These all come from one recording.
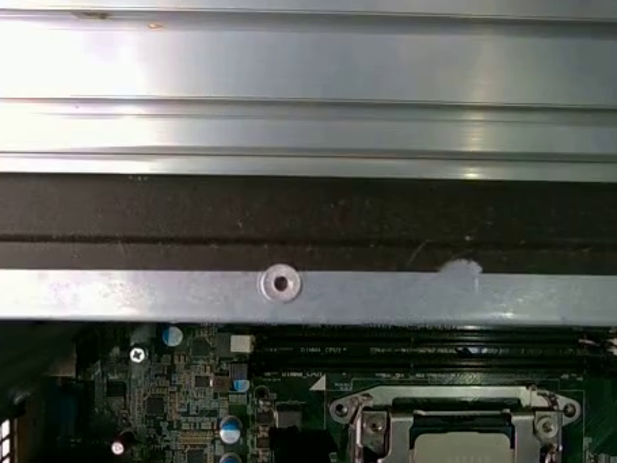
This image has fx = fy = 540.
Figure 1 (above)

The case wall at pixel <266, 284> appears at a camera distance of 6.7 cm.
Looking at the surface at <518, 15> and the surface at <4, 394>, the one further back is the surface at <518, 15>.
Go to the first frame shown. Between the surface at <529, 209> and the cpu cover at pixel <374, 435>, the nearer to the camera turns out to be the surface at <529, 209>.
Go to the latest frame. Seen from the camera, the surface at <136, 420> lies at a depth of 20.8 cm.
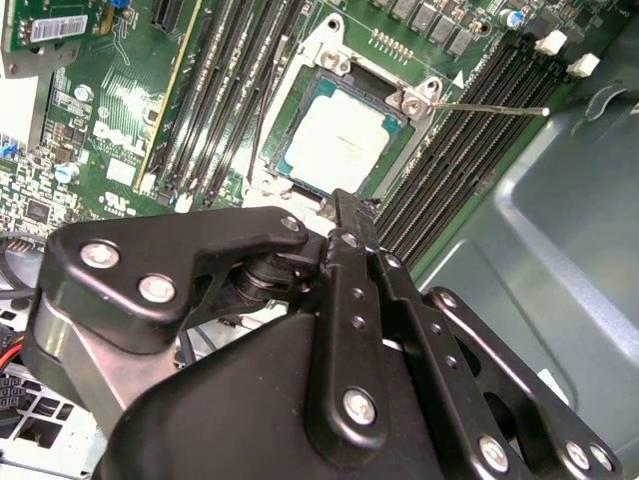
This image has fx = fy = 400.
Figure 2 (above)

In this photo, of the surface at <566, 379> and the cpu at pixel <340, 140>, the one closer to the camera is the surface at <566, 379>.
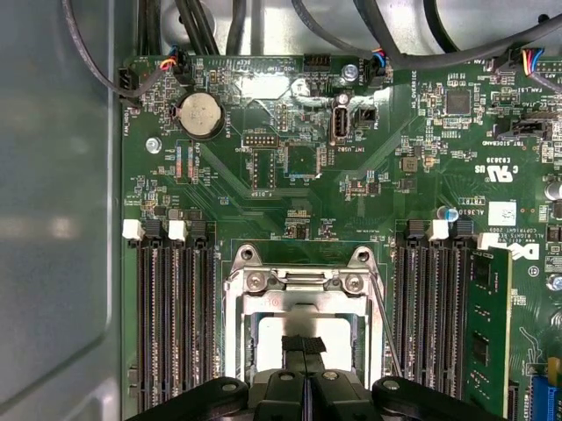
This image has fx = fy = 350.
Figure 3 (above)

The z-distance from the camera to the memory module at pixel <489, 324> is 14.4 cm.
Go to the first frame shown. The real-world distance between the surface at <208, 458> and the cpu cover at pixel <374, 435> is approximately 6.7 cm.
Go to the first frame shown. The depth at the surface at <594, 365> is 22.1 cm.
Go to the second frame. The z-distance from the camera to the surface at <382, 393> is 6.8 cm.
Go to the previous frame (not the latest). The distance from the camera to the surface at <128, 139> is 20.3 cm.
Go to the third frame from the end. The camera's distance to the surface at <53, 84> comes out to 23.6 cm.
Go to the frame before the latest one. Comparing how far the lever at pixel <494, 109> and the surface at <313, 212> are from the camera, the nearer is the lever at pixel <494, 109>.
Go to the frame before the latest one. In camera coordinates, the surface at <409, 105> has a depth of 19.2 cm.
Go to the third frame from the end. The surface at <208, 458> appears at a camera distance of 21.0 cm.
